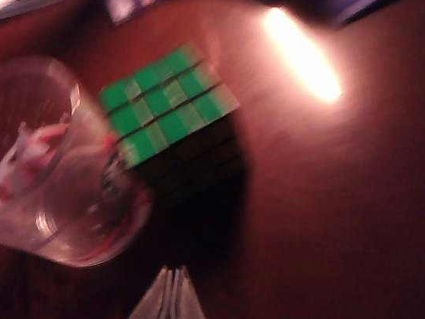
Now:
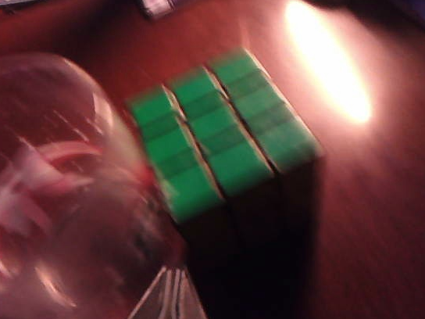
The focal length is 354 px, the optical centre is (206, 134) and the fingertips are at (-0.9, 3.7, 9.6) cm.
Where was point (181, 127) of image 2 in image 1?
[139, 109]
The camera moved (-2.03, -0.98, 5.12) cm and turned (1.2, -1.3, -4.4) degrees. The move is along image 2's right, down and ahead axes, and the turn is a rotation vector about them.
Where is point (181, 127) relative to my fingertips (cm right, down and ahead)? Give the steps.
Match in image 1: (139, 109)
Lens distortion: small
Corrected for the turn = (139, 109) rotated by (-1.2, 1.3, 4.4) degrees = (149, 112)
Disparity in x = 149 - 181 = -32 px
Pixels from centre = 149 - 206 = -57 px
Depth = (focal length * move right - pixels from centre * move ahead) / disparity = (354 * (-2.03) - (-57) * 5.12) / (-32) = (-718.62 - (-291.84)) / (-32) = -426.78 / (-32) = 13.3 cm
Right of the camera = (x - centre x) * depth / focal length = (181 - 206) * 13.3 / 354 = -0.9 cm
Down from the camera = (y - centre y) * depth / focal length = (127 - 134) * 13.3 / 354 = -0.3 cm
From the fingertips = (right, down, depth) - fingertips = (-0.9, -0.3, 13.3) - (-0.9, 3.7, 9.6) = (0.0, -4.0, 3.7) cm
Would closing now pinch that exact spot? no
